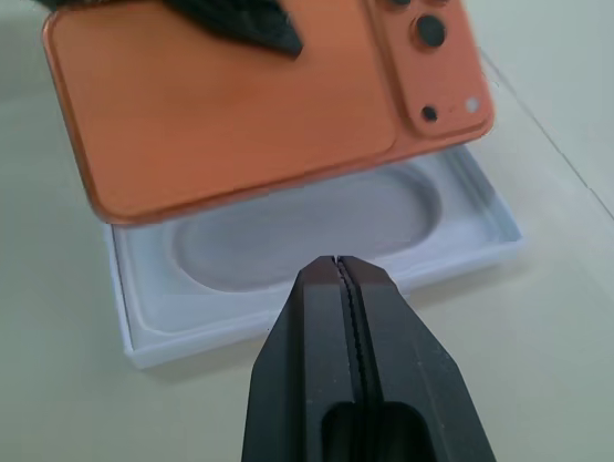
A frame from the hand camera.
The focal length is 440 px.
How far off is the spot at (436, 217) from whoever took this picture? Give it in mm.
227 millimeters or so.
What depth does the camera see the spot at (100, 72) at? Give it in mm.
Close to 147 millimeters.
How much farther from the camera is the spot at (533, 259) than the spot at (352, 290)? Give it in mm.
Roughly 144 millimeters.
